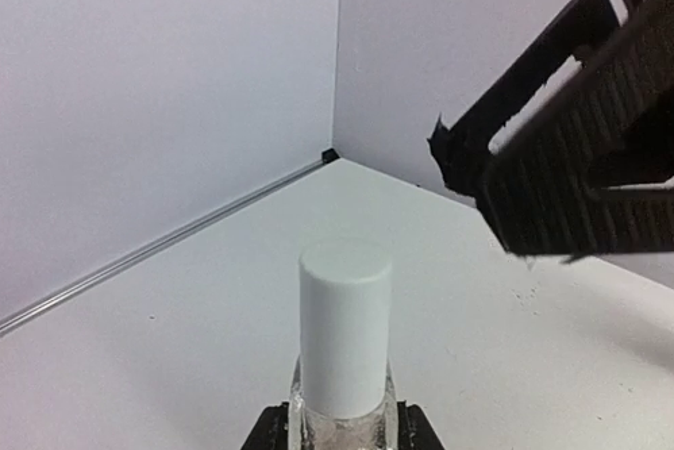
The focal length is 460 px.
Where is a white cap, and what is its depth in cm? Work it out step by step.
Location: (345, 270)
Opposite edges: (301, 328), (388, 328)
Size in pixels = 388 - 301 = 87 px
Real size: about 1.4 cm
Depth = focal length * real size / size in pixels = 460 * 1.4 / 87 = 7.4 cm
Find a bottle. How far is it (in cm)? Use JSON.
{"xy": [345, 403], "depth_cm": 7.5}
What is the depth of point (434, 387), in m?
0.41
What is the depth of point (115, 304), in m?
0.48
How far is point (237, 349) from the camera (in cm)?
44.3
